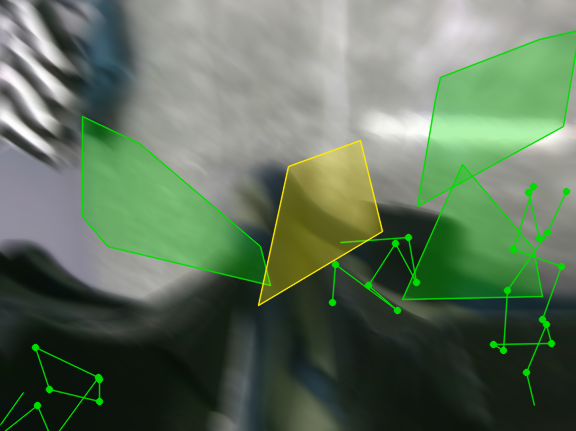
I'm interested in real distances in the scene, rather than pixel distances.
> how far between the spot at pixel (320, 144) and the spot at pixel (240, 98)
approx. 8.0 centimeters
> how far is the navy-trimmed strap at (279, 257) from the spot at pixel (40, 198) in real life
approx. 49.6 centimeters
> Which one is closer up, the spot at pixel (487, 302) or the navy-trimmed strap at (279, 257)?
the spot at pixel (487, 302)
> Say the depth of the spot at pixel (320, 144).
approx. 19.8 centimeters
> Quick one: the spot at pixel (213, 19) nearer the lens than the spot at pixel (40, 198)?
yes
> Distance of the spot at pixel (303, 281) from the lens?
approx. 21.4 centimeters
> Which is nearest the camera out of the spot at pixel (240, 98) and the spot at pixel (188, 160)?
the spot at pixel (240, 98)
